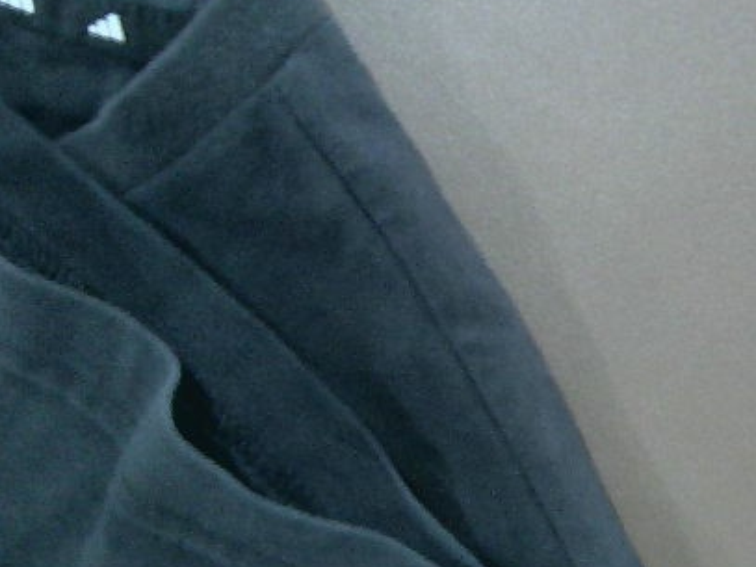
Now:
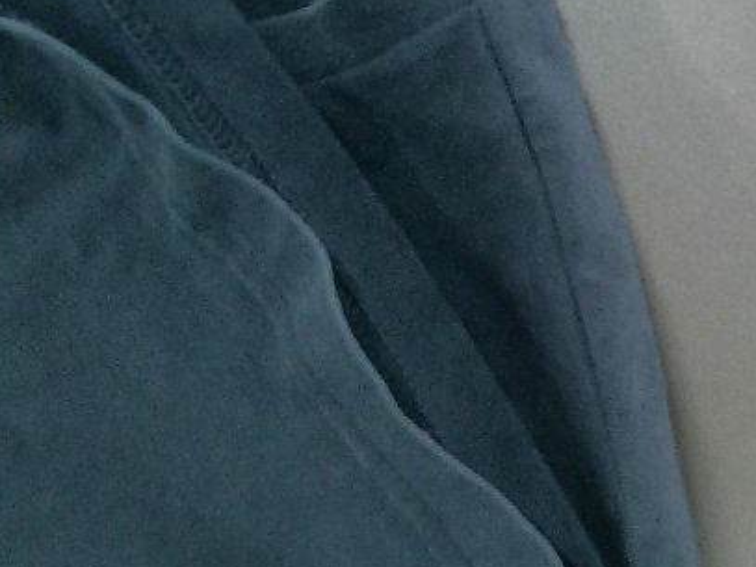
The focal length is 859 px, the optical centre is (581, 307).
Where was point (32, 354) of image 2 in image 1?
out of view
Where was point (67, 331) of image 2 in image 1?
out of view
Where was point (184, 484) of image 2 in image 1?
out of view
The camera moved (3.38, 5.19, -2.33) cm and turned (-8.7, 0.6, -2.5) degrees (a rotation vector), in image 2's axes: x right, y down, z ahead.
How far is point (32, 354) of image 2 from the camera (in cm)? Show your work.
Match in image 1: out of view, so can't triangulate
Depth by eye ≈ 19.1 cm
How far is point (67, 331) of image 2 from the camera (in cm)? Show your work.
Match in image 1: out of view, so can't triangulate
Depth by eye ≈ 19.0 cm
